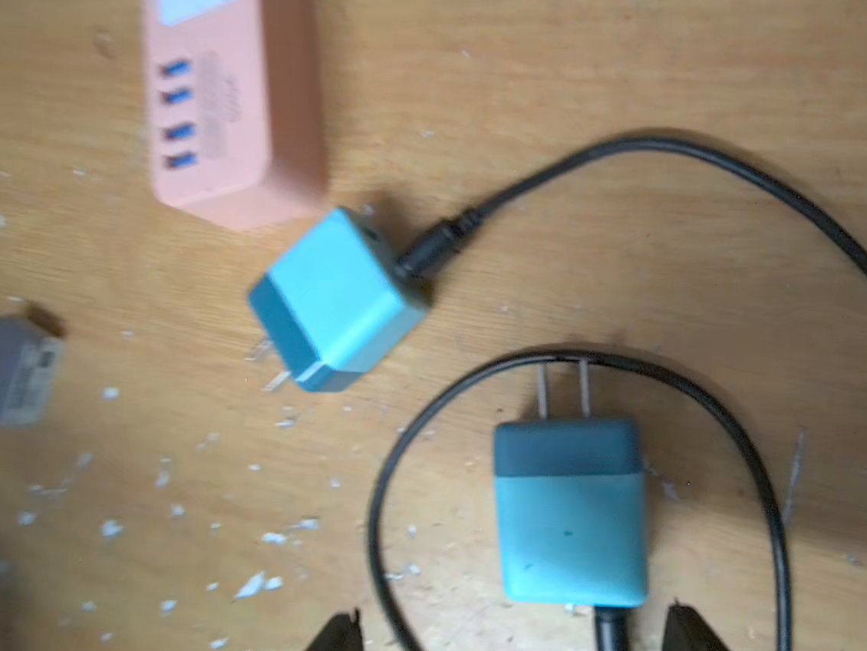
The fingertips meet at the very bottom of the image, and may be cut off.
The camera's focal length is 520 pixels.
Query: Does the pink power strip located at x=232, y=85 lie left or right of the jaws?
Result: To grasp the pink power strip located at x=232, y=85, the jaws have to slide left.
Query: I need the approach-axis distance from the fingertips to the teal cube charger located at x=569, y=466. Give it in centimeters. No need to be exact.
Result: Looking down the gripper's axis, the fingertips are behind the teal cube charger located at x=569, y=466 by 4 centimeters.
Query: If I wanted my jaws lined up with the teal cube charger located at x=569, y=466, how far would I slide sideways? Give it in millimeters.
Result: In the left-right direction, the teal cube charger located at x=569, y=466 is displaced from the claw by 17 millimeters to the right.
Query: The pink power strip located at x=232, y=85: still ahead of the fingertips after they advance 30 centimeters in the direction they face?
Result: no
